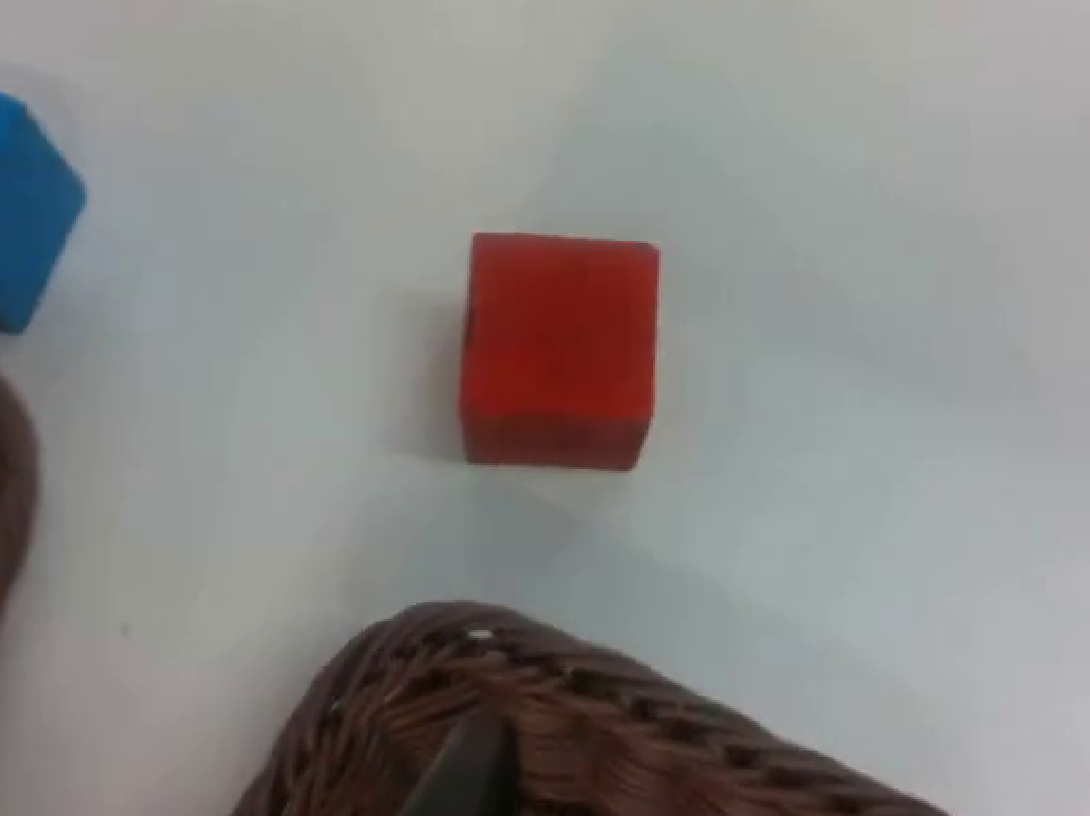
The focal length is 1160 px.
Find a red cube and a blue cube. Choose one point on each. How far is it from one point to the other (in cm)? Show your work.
Red cube: at (559, 329), depth ≈ 29.0 cm
Blue cube: at (10, 198), depth ≈ 31.4 cm
Difference in the image plane ≈ 15.1 cm
Depth difference = 31.4 - 29.0 = 2.4 cm
Straight-line distance = sqrt(difference in the image plane^2 + depth difference^2) = sqrt(15.1^2 + 2.4^2) = 15.3 cm
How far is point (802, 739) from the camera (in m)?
0.310
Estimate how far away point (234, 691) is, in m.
0.310
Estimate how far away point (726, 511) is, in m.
0.327
